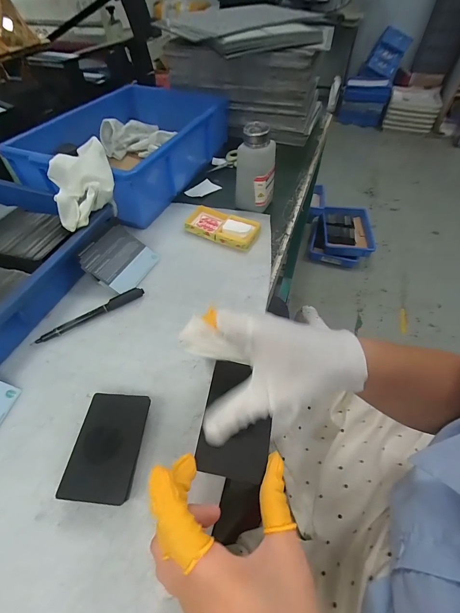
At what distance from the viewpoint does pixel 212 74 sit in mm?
564

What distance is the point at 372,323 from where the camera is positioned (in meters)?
1.294

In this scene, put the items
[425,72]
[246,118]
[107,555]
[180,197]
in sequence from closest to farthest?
1. [107,555]
2. [180,197]
3. [246,118]
4. [425,72]

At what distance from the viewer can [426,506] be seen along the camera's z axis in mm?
235

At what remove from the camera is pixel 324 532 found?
0.372 meters

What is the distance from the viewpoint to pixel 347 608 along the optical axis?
290 mm

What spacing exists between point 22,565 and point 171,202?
0.481 m

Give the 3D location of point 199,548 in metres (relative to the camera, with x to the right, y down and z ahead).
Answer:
(-0.016, 0.128, 0.157)

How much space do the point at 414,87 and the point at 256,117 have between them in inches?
85.69

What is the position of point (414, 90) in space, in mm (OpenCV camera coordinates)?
(1279, -1493, 2055)

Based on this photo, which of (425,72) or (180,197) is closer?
(180,197)

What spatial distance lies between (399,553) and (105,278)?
40.2cm

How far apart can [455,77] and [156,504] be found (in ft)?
9.132

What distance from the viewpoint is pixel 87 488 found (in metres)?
0.233

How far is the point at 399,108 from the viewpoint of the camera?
2077 millimetres

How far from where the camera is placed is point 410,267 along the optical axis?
146.8 centimetres

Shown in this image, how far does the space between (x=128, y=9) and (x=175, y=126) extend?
248 millimetres

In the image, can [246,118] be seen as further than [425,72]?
No

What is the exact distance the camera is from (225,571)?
0.152m

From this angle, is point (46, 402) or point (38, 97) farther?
point (38, 97)

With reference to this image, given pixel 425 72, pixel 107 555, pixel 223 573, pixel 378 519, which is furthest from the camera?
pixel 425 72

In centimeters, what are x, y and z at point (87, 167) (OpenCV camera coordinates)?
(-17.7, -17.2, 36.9)

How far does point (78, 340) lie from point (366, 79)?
259.2cm
